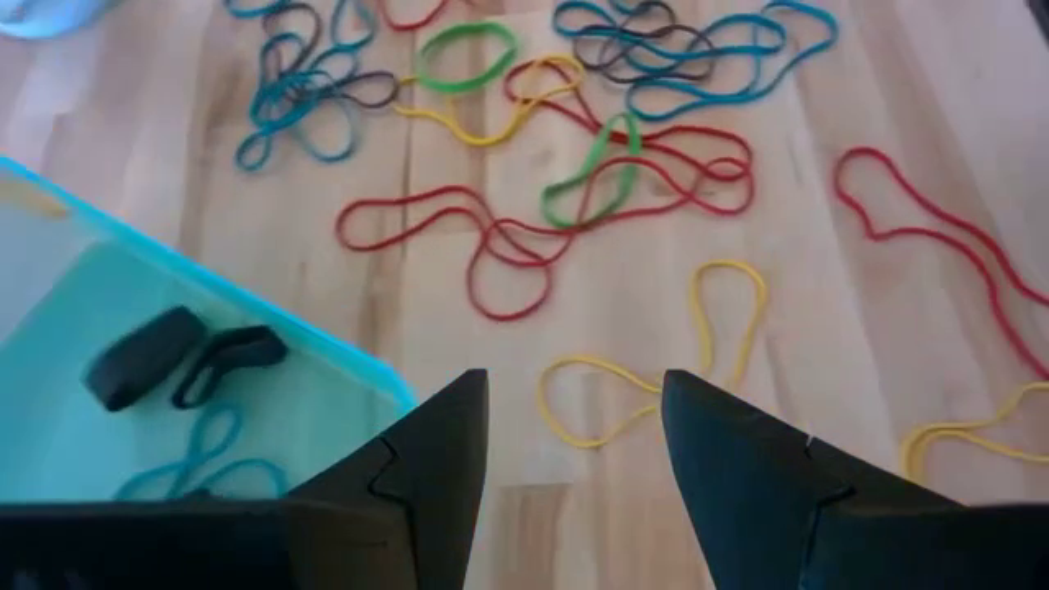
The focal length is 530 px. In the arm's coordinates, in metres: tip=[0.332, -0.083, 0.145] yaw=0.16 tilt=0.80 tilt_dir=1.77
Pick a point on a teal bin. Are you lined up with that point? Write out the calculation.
Teal bin: pixel (92, 277)
Where the gripper would land if it went straight down: (567, 479)
Error right in the picture ~ -0.258 m
Error up in the picture ~ 0.107 m
Picture right, in the arm's axes = (cos(yaw), sin(yaw)) = (cos(0.16), sin(0.16)) = (0.987, 0.159)
Picture up, in the arm's axes = (-sin(yaw), cos(yaw)) = (-0.159, 0.987)
Move = error right * picture right + error up * picture up = -0.258 * (0.987, 0.159) + 0.107 * (-0.159, 0.987) = (-0.272, 0.065) m
Target = tip + move = (0.332, -0.083) + (-0.272, 0.065) = (0.060, -0.018) m
Distance to move = sqrt((-0.272)**2 + 0.065**2) = 0.280 m
Lined up (within 0.02 m)? 0.280 >= 0.02, so no
